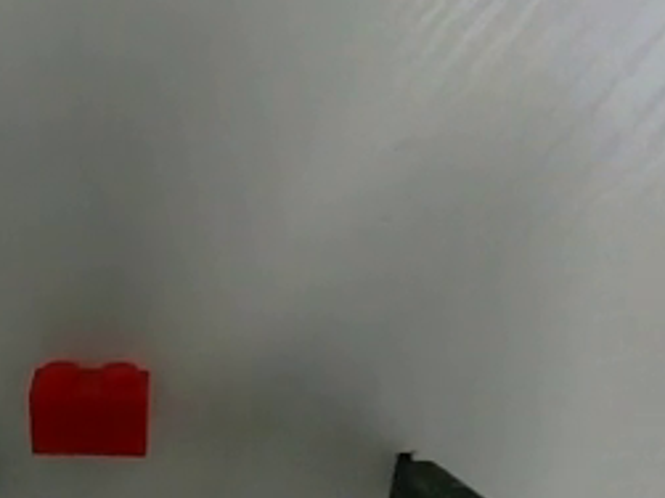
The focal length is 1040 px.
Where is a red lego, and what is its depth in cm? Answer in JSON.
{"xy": [88, 411], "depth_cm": 14.0}
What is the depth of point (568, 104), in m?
0.127
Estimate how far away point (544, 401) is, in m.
0.146
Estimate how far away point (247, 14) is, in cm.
12.2
